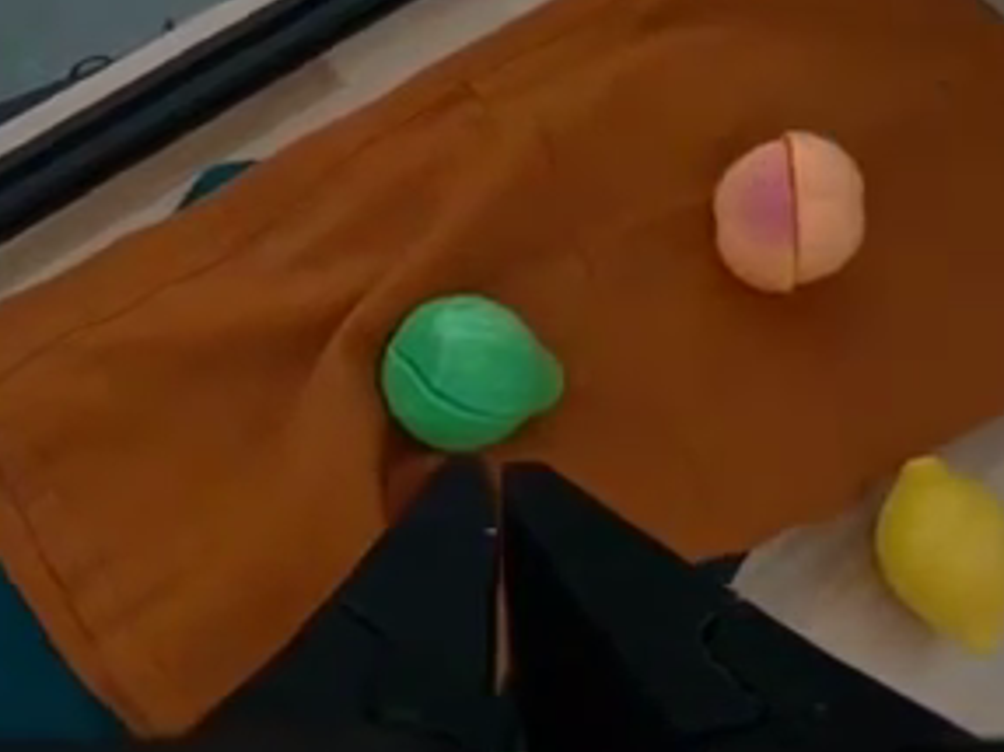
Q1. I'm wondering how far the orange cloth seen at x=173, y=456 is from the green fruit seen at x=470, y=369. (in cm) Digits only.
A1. 10.2

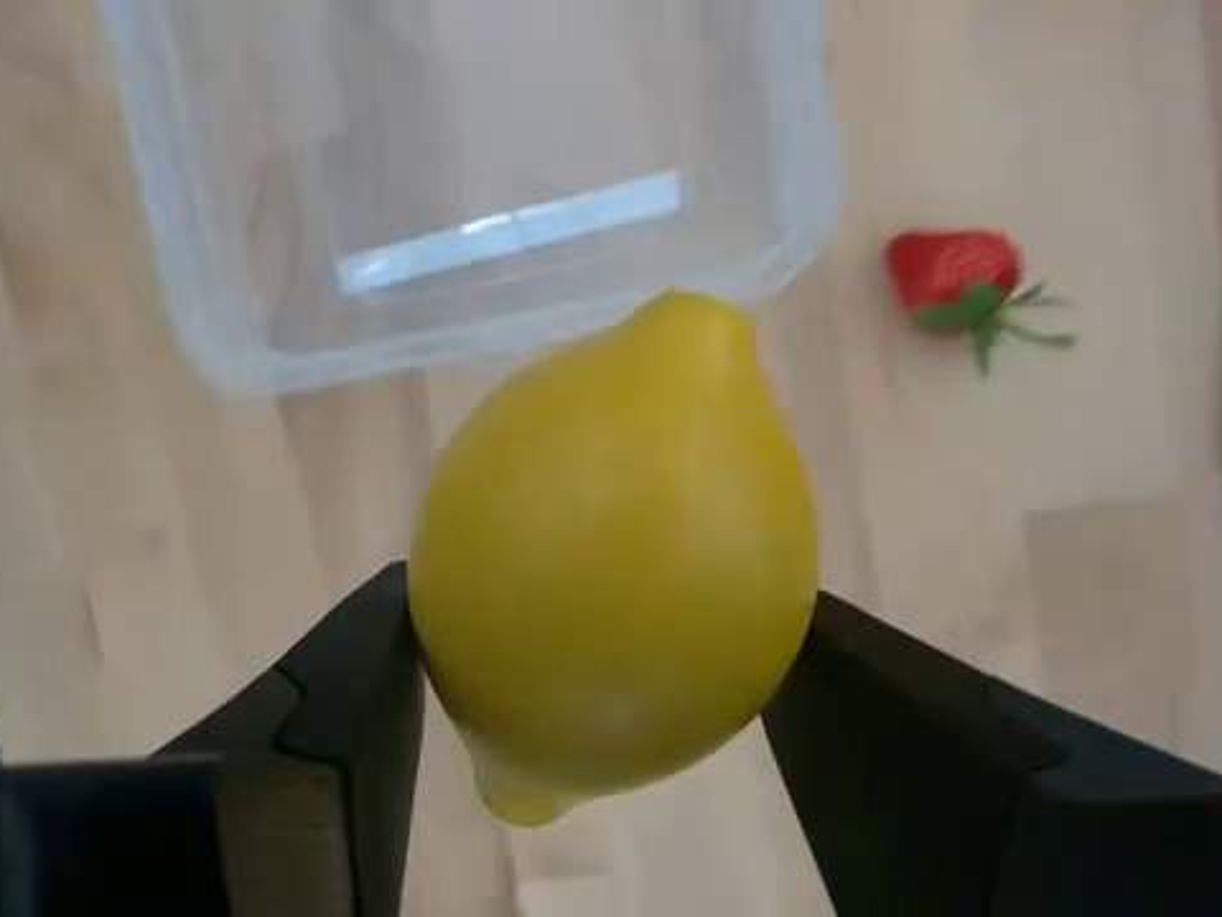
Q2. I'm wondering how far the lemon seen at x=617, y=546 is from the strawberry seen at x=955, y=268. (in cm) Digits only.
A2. 19.6

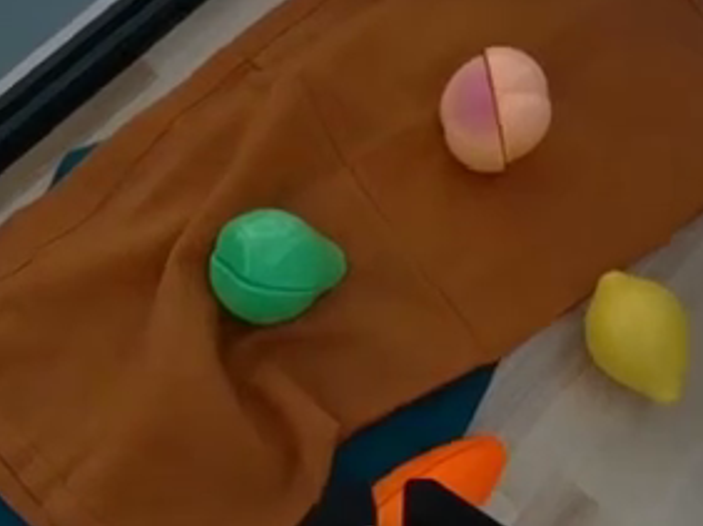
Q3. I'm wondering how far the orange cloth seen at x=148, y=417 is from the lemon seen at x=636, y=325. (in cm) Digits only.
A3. 21.4

